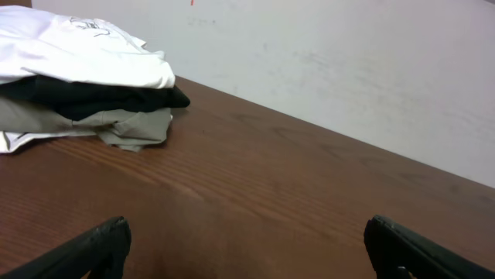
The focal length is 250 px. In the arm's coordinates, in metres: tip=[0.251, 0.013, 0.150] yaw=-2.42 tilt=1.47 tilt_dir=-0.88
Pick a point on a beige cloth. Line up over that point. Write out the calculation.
Beige cloth: pixel (129, 130)
Spot straight below the gripper: below the picture
Offset right in the picture ≈ -0.119 m
Offset up in the picture ≈ 0.215 m
Picture right, in the arm's axes = (cos(yaw), sin(yaw)) = (cos(-2.42), sin(-2.42)) = (-0.751, -0.661)
Picture up, in the arm's axes = (-sin(yaw), cos(yaw)) = (0.661, -0.751)
Move = offset right · picture right + offset up · picture up = -0.119 · (-0.751, -0.661) + 0.215 · (0.661, -0.751) = (0.231, -0.083) m
Goal = tip + move = (0.251, 0.013) + (0.231, -0.083) = (0.482, -0.070) m
Length of the move = √(0.231² + (-0.083)²) = 0.245 m
Lined up already (within 0.02 m)? 0.245 ≥ 0.02, so no
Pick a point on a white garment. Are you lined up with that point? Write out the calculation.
White garment: pixel (71, 49)
Spot straight below the gripper: below the picture
Offset right in the picture ≈ -0.204 m
Offset up in the picture ≈ 0.241 m
Picture right, in the arm's axes = (cos(yaw), sin(yaw)) = (cos(-2.42), sin(-2.42)) = (-0.751, -0.661)
Picture up, in the arm's axes = (-sin(yaw), cos(yaw)) = (0.661, -0.751)
Move = offset right · picture right + offset up · picture up = -0.204 · (-0.751, -0.661) + 0.241 · (0.661, -0.751) = (0.313, -0.046) m
Goal = tip + move = (0.251, 0.013) + (0.313, -0.046) = (0.564, -0.033) m
Length of the move = √(0.313² + (-0.046)²) = 0.316 m
Lined up (within 0.02 m)? 0.316 ≥ 0.02, so no
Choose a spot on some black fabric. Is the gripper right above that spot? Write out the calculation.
Black fabric: pixel (76, 99)
Spot straight below the gripper: below the picture
Offset right in the picture ≈ -0.173 m
Offset up in the picture ≈ 0.197 m
Picture right, in the arm's axes = (cos(yaw), sin(yaw)) = (cos(-2.42), sin(-2.42)) = (-0.751, -0.661)
Picture up, in the arm's axes = (-sin(yaw), cos(yaw)) = (0.661, -0.751)
Move = offset right · picture right + offset up · picture up = -0.173 · (-0.751, -0.661) + 0.197 · (0.661, -0.751) = (0.260, -0.034) m
Goal = tip + move = (0.251, 0.013) + (0.260, -0.034) = (0.511, -0.021) m
Length of the move = √(0.260² + (-0.034)²) = 0.262 m
Lined up (within 0.02 m)? 0.262 ≥ 0.02, so no
